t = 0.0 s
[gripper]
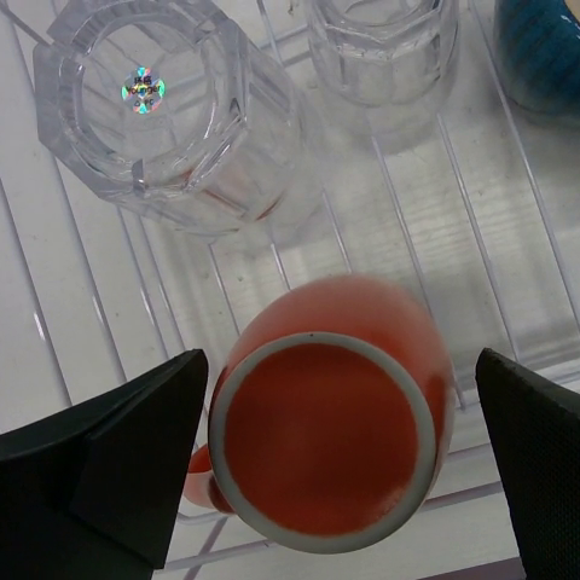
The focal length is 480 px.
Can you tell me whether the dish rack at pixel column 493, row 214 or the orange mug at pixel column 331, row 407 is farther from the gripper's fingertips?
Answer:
the dish rack
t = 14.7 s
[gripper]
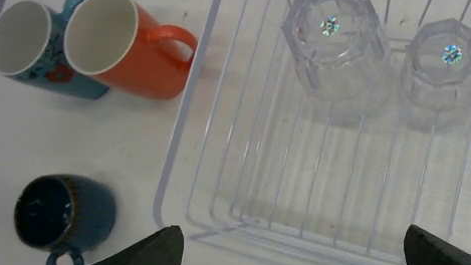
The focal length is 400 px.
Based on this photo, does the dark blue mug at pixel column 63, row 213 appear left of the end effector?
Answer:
yes
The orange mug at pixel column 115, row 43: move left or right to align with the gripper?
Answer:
right
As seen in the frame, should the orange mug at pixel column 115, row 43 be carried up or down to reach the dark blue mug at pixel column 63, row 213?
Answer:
down
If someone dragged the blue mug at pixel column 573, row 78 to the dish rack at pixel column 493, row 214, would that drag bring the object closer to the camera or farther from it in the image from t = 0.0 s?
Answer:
farther
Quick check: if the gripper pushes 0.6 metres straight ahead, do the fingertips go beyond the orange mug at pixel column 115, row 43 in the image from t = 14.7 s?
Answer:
yes
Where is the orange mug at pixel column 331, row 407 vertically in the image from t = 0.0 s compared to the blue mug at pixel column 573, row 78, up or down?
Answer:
down
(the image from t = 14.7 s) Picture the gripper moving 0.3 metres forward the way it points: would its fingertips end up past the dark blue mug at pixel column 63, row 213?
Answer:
yes
